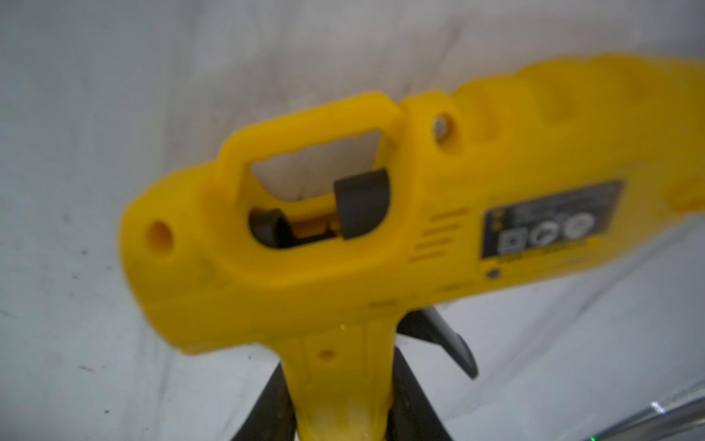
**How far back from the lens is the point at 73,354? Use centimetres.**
9.0 cm

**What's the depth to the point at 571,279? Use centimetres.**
8.0 cm

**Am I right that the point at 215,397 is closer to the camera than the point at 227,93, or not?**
No

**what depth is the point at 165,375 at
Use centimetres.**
9.8 cm

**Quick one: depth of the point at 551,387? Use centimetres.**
11.2 cm

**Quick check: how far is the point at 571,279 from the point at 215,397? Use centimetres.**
14.3 cm

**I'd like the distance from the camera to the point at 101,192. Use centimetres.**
6.2 cm

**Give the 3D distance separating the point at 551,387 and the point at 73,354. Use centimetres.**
19.6 cm

